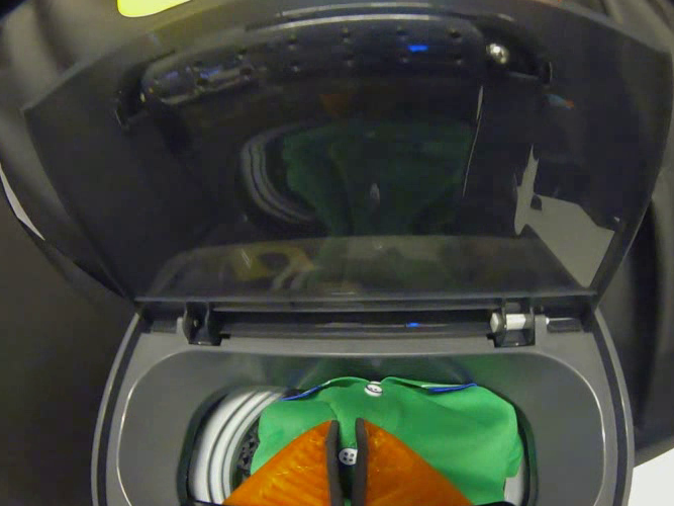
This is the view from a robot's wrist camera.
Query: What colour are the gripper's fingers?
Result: Orange and black
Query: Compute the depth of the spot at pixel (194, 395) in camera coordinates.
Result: 242 mm.
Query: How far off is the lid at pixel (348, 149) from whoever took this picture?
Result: 143 mm.
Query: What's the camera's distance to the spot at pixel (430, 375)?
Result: 213 mm.
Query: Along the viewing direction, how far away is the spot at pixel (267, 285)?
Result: 219 mm.
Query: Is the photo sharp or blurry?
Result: It is fairly clear overall, though a little soft and grainy.
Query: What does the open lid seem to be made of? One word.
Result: Plastic
